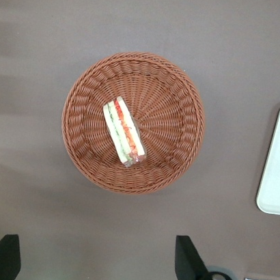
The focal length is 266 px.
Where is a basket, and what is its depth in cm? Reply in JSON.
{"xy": [172, 103], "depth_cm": 57.5}
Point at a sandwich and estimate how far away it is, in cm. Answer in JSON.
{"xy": [124, 132], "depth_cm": 51.1}
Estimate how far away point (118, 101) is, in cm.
55.2
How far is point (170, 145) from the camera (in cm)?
59.5
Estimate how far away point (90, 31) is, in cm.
56.4
